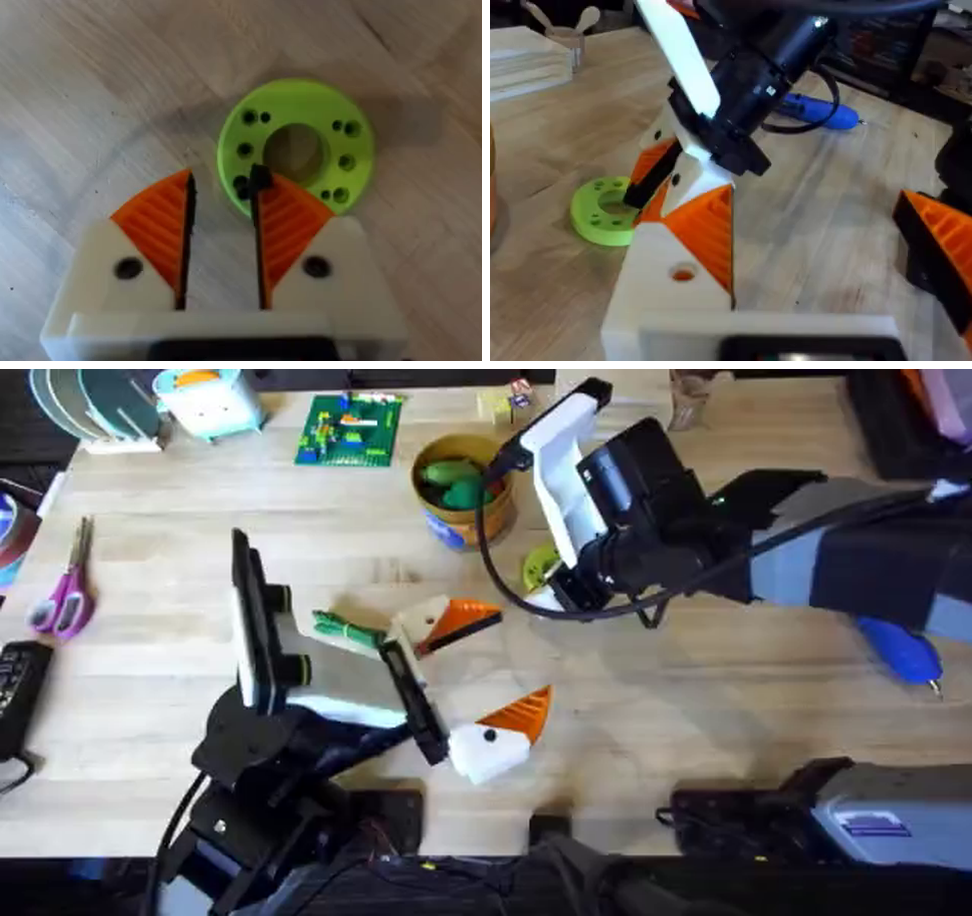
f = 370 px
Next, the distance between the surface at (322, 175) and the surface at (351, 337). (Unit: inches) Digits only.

4.6

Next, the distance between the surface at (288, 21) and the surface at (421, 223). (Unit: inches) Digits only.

5.9

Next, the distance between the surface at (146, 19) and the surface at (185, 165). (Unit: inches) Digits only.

3.5

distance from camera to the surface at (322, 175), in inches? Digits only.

8.8

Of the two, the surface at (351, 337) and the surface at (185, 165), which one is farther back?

surface at (185, 165)

